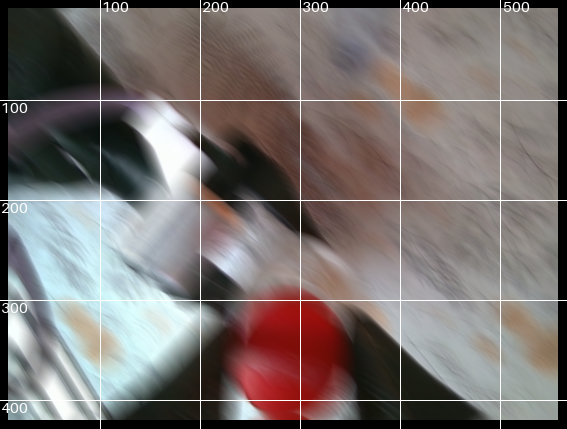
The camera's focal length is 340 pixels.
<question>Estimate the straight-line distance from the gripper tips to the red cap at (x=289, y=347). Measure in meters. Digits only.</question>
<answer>0.011</answer>
